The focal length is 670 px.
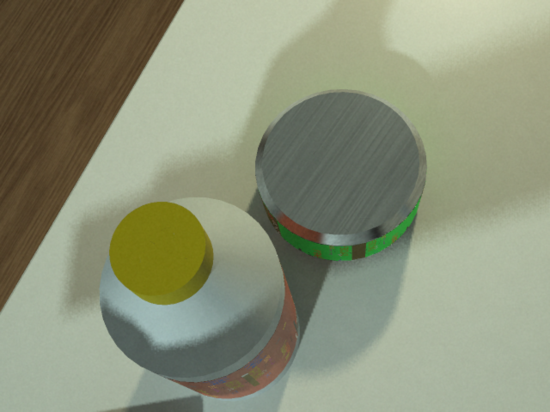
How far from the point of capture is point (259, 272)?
0.774ft

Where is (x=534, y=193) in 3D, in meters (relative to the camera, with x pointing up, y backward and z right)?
(0.007, -0.351, 0.136)

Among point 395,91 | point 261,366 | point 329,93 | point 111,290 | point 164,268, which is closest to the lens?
point 164,268

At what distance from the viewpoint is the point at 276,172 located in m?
0.33

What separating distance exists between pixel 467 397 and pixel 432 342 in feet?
0.10

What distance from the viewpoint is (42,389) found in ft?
1.12

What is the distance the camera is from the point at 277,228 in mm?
346

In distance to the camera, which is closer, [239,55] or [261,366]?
[261,366]

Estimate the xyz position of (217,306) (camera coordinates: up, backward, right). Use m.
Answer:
(-0.033, -0.222, -0.019)

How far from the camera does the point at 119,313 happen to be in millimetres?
233

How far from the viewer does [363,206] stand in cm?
32.1

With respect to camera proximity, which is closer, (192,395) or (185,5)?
(192,395)

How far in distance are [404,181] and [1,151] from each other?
47.32 inches

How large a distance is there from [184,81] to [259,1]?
70mm

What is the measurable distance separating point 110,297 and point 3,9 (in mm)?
1431

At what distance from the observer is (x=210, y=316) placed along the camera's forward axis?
222 millimetres

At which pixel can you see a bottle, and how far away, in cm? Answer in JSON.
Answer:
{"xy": [200, 298], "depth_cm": 21.8}

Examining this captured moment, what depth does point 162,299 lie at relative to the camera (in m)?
0.20
